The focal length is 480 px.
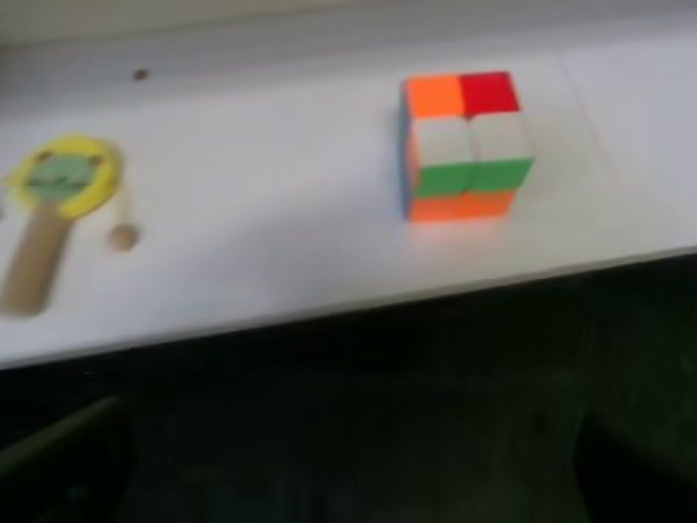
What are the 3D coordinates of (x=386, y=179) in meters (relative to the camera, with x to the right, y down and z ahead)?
(0.021, -0.045, 0.262)

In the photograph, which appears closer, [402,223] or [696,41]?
[402,223]

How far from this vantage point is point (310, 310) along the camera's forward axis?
0.231 metres

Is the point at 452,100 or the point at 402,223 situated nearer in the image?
the point at 452,100

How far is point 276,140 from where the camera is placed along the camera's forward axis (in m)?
0.274

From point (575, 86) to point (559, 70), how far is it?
0.015m

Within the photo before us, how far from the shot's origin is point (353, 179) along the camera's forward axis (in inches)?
10.31

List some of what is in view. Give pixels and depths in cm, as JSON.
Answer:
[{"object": "multicoloured cube", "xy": [469, 146], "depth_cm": 20.9}, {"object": "green-and-yellow rattle drum", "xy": [51, 218], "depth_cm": 24.7}]

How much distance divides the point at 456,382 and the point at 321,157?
16.3 centimetres

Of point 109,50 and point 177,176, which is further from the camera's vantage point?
point 109,50

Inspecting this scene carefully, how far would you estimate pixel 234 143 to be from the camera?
0.274 meters

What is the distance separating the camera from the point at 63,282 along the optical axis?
23.8 centimetres

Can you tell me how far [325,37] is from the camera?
1.011 ft

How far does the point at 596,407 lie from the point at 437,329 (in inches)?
4.30

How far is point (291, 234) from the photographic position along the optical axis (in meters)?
0.248

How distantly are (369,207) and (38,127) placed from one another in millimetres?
200

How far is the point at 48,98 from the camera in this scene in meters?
0.290

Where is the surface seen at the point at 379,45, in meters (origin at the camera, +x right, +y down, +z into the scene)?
(0.020, -0.138, 0.304)
